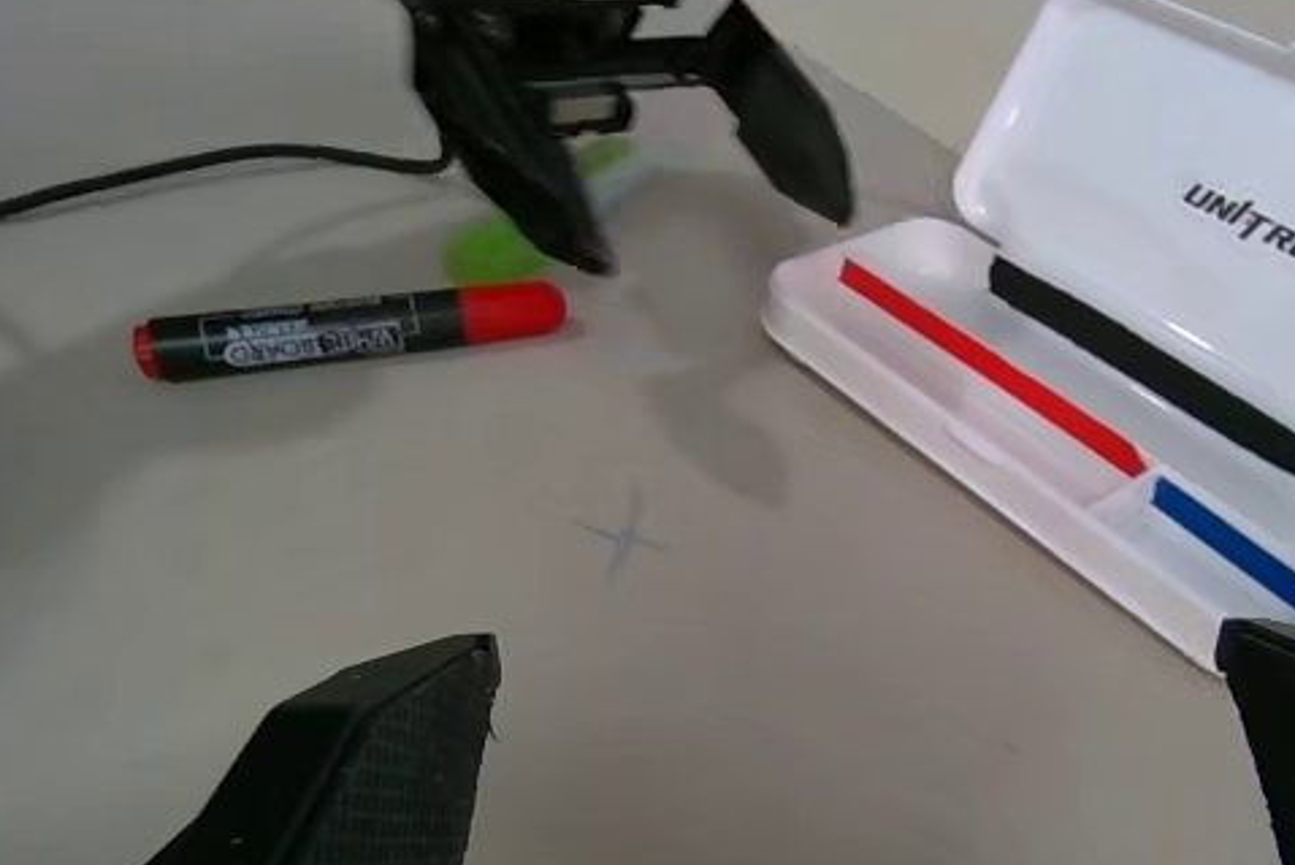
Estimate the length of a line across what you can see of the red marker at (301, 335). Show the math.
Actual size ≈ 12.0 cm
Edges: (134, 354), (564, 306)
Size in the image = √((564 - 134)² + (354 - 306)²) = 433 px
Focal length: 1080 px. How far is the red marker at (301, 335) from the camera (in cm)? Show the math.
Depth = focal length · actual size / size in the image = 1080 · 12.0 / 433 = 29.9 cm
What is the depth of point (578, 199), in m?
0.248
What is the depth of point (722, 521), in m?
0.287
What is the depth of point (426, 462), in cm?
29.4
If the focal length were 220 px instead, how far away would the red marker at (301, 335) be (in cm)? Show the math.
Depth = focal length · actual size / size in the image = 220 · 12.0 / 433 = 6.1 cm
